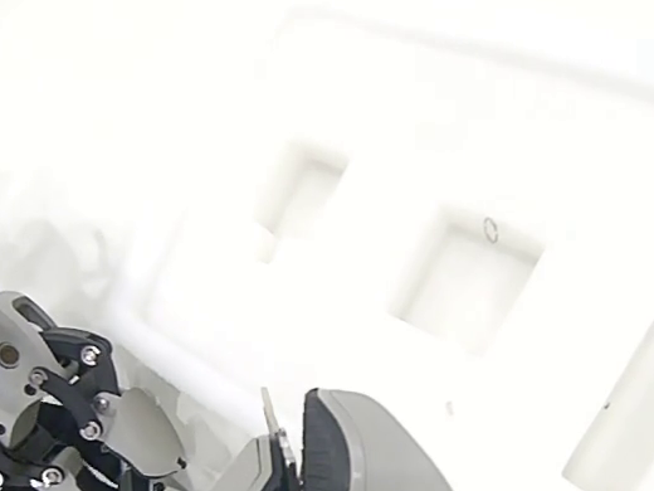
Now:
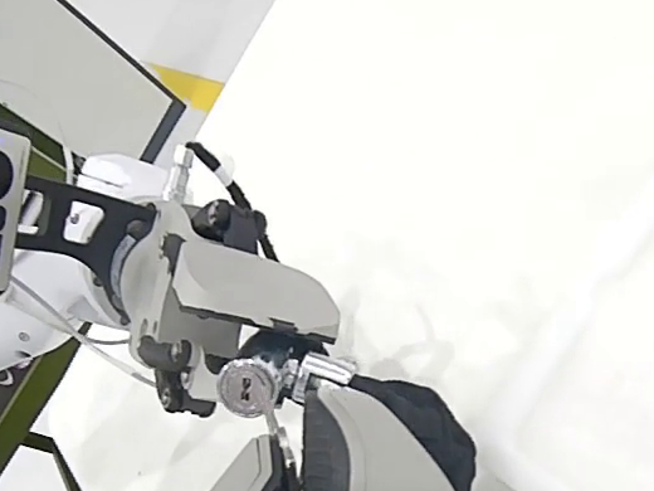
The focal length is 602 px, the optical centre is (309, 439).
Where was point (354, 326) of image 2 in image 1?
[29, 231]
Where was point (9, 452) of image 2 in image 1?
out of view
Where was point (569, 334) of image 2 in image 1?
[182, 212]
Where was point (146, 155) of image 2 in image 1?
out of view
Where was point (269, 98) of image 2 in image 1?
out of view
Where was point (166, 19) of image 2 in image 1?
out of view
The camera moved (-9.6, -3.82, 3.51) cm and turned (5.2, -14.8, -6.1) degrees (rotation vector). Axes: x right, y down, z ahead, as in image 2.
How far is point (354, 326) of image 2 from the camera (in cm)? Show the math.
Match in image 1: (29, 231)
Lens distortion: small
With the camera's turn undone = (29, 231) rotated by (-5.2, 14.8, 6.1) degrees = (224, 286)
Disparity in x = 224 - 354 = -130 px
Pixels from centre = 224 - 309 = -85 px
Depth = (focal length * move right - pixels from centre * move ahead) / disparity = (602 * (-9.6) - (-85) * 3.51) / (-130) = (-5779.2 - (-298.35)) / (-130) = -5480.85 / (-130) = 42.2 cm
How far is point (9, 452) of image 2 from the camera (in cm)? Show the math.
Match in image 1: out of view, so can't triangulate
Depth by eye ~ 108.8 cm
